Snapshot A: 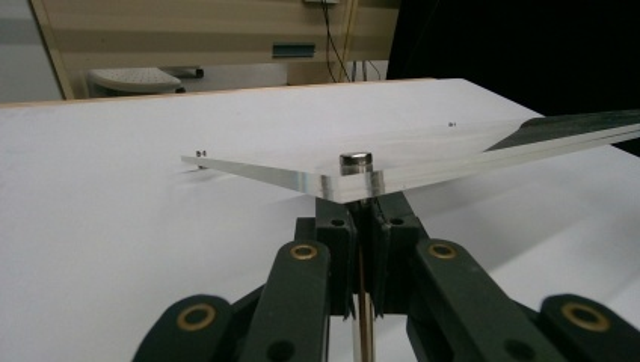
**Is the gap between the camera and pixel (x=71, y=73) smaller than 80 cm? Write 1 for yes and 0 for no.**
0

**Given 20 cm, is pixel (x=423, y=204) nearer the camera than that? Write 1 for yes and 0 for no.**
0

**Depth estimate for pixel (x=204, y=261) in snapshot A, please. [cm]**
20.7 cm

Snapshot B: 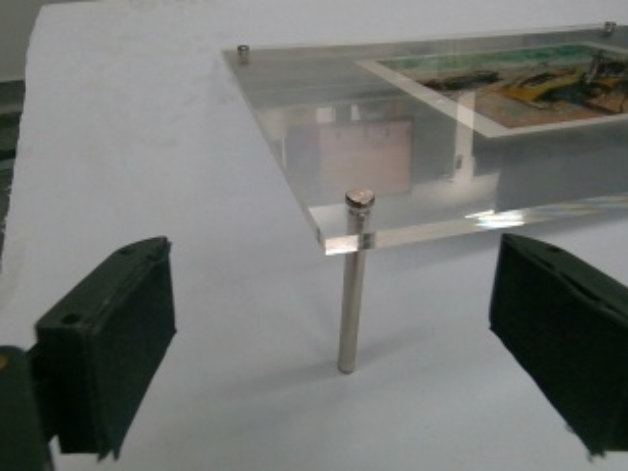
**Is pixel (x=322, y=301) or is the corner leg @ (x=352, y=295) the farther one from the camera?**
pixel (x=322, y=301)

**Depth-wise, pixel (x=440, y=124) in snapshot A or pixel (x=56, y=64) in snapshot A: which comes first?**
pixel (x=440, y=124) in snapshot A

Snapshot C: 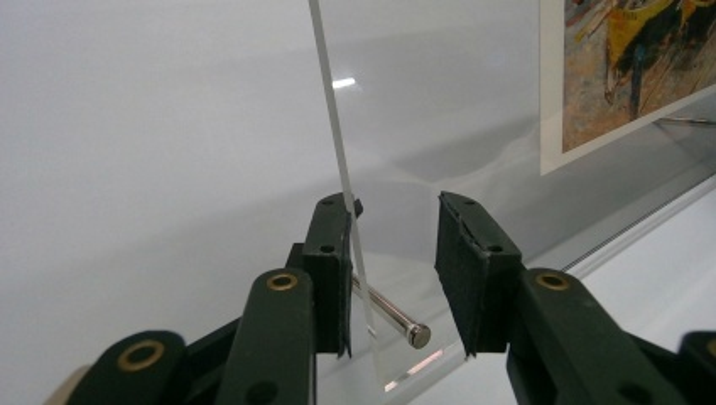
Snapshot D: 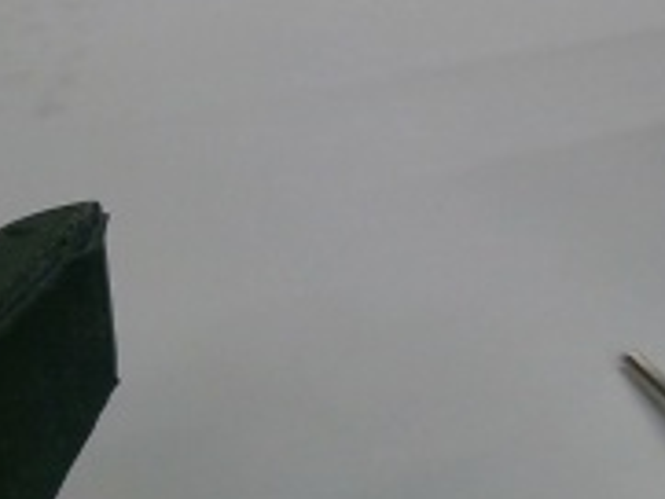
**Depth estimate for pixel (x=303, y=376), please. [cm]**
22.5 cm

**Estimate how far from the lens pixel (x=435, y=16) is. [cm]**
38.8 cm

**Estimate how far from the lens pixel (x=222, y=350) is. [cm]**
23.1 cm

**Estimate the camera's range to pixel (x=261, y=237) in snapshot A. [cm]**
23.0 cm

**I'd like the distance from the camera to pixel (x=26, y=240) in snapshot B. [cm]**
18.3 cm

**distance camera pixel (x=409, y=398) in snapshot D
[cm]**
22.0 cm

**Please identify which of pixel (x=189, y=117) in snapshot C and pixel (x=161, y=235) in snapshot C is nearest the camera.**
pixel (x=161, y=235) in snapshot C

